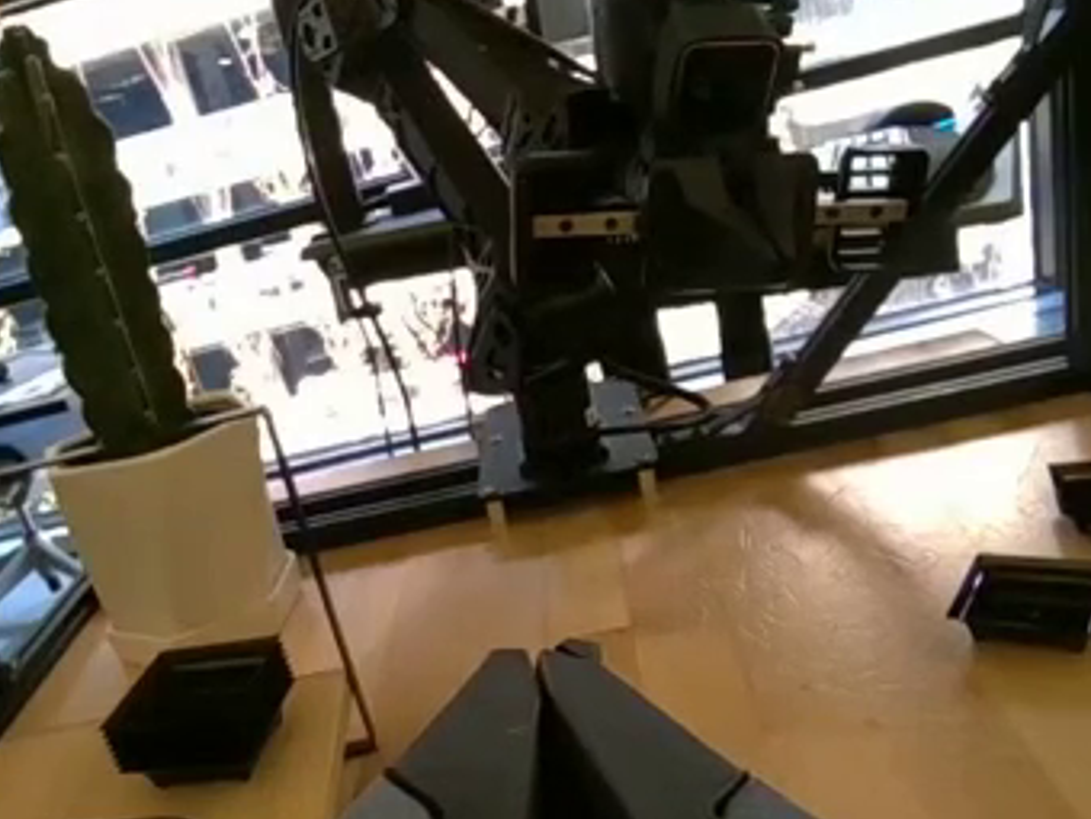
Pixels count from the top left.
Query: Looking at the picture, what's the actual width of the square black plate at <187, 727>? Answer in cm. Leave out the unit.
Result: 7.8
